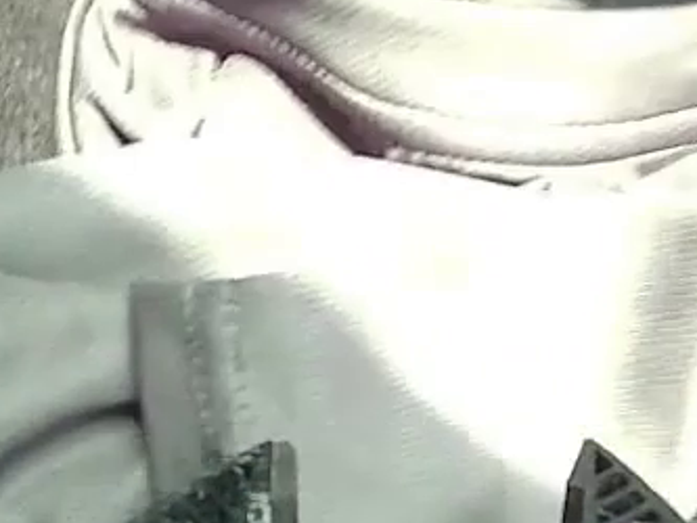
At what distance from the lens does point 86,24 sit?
21.8 cm

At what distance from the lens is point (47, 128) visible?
0.221 m

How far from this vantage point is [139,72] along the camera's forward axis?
8.47 inches

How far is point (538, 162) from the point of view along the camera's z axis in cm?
21.2

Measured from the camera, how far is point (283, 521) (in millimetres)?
123

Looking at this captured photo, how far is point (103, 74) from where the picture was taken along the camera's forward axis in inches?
8.47

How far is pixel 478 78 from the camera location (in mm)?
213

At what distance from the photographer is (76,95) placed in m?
0.219
